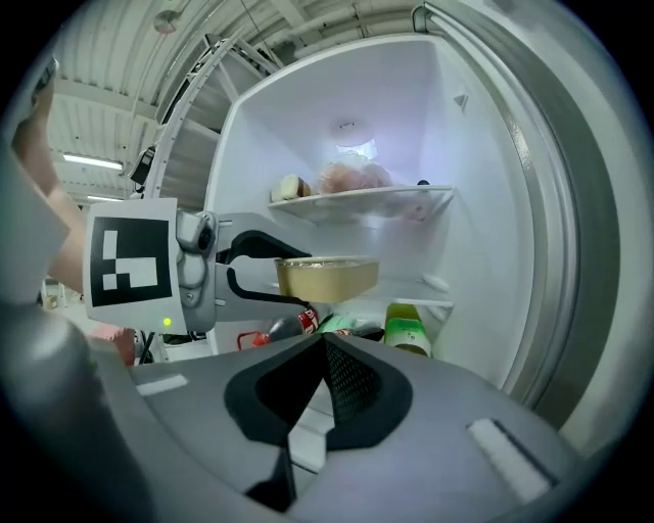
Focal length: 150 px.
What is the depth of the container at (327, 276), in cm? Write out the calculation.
Real span ≈ 4.6 cm
Edge pixels: (328, 257), (328, 302)
Span in pixels = 302 - 257 = 45 px
Depth = focal length · real span / span in pixels = 150 · 4.6 / 45 = 15.3 cm
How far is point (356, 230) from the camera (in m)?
0.557
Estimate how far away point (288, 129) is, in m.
0.335
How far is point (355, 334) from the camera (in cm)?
35.7
